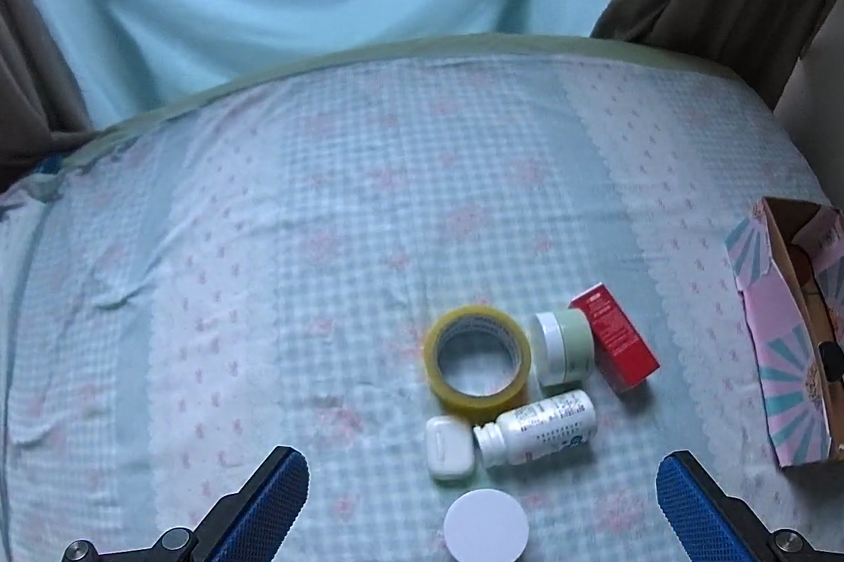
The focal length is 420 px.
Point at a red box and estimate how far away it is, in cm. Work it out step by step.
Position in the image: (614, 337)
Endpoints: (582, 294), (641, 383)
Span in pixels = sqrt((641 - 582)**2 + (383 - 294)**2) = 107 px
Real span ~ 10.4 cm
Depth = focal length * real span / span in pixels = 420 * 10.4 / 107 = 40.8 cm
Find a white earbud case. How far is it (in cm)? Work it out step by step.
Position in the image: (449, 449)
Endpoints: (447, 416), (453, 481)
Span in pixels = sqrt((453 - 447)**2 + (481 - 416)**2) = 65 px
Real span ~ 5.9 cm
Depth = focal length * real span / span in pixels = 420 * 5.9 / 65 = 38.1 cm
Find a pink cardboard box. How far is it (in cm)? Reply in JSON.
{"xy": [771, 340], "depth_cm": 40.0}
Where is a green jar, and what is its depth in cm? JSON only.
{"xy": [562, 348], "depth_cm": 35.3}
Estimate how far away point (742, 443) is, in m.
0.389
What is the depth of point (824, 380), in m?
0.316
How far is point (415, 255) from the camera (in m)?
0.434
